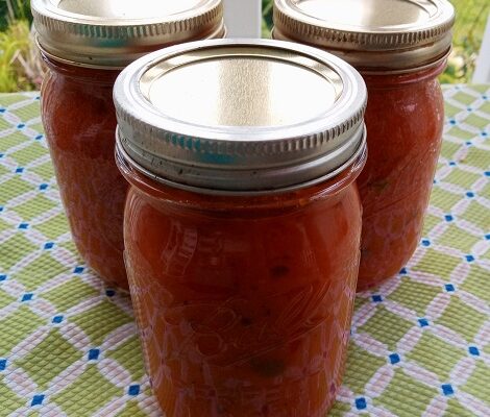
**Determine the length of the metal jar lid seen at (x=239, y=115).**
It measures roughly 89 mm.

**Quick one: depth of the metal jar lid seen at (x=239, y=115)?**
Its depth is about 354 mm.

